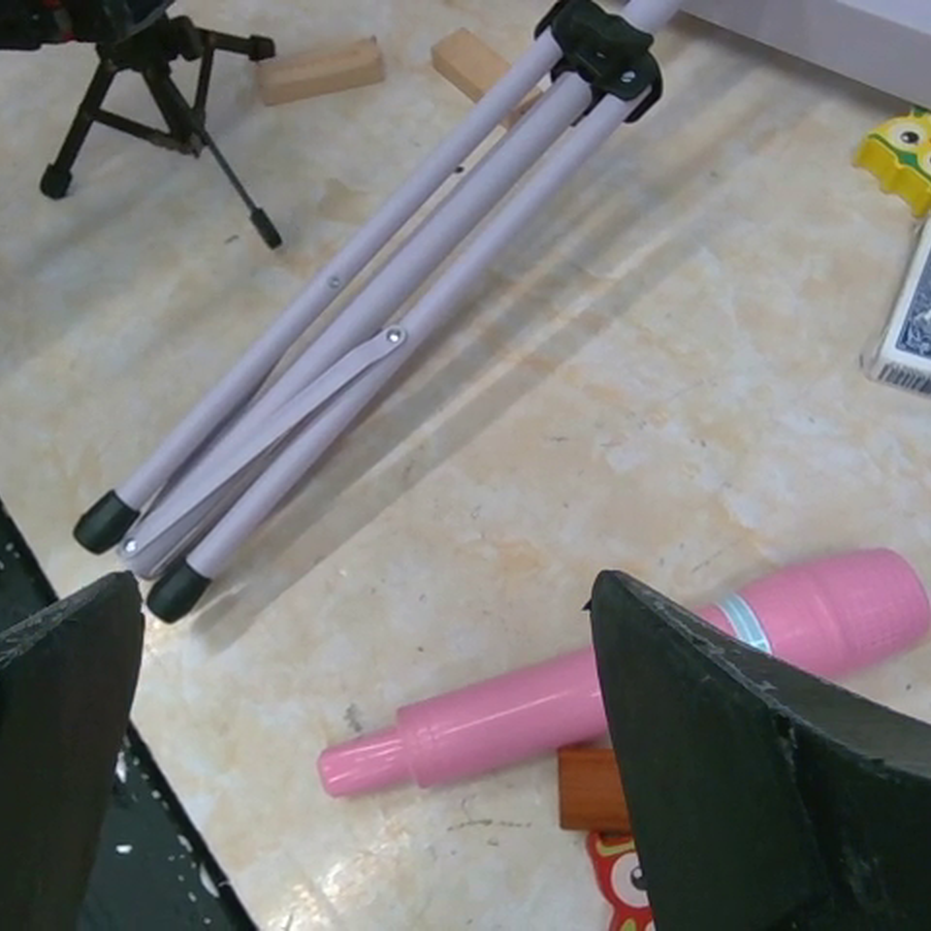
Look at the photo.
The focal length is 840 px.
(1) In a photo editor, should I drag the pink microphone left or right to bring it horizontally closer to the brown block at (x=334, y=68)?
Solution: Left
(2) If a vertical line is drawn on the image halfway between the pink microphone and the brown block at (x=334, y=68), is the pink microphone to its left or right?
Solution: Right
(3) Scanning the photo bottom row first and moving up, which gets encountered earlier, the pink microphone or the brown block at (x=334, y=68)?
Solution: The pink microphone
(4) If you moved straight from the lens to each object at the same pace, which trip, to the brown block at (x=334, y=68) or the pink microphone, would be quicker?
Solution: The pink microphone
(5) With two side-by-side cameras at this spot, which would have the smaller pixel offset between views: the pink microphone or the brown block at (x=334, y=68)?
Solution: The brown block
